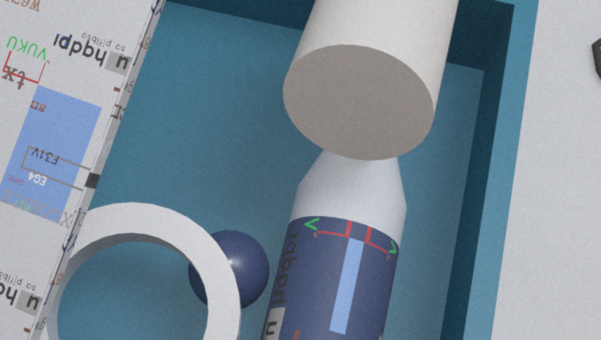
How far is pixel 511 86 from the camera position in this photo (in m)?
0.471

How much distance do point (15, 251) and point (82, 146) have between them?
0.186 feet

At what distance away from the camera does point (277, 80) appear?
549 mm

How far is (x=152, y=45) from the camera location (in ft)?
1.819

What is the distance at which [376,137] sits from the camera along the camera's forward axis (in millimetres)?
407

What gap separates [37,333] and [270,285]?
13.4 cm

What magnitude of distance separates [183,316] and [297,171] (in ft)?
0.350

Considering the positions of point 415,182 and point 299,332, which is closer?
point 299,332

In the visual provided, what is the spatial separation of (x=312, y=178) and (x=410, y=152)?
3.45 inches

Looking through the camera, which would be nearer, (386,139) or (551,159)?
(386,139)

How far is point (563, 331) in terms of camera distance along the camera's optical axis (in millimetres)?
497

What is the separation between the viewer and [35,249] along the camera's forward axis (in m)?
0.411

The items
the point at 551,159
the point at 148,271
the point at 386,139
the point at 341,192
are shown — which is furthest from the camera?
the point at 551,159

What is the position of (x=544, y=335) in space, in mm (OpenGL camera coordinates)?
(134, -91, -496)

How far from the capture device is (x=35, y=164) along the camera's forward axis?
41.6 centimetres

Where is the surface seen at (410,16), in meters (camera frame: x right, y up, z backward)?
(0.048, 0.067, -0.392)

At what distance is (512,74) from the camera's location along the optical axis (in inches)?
18.68
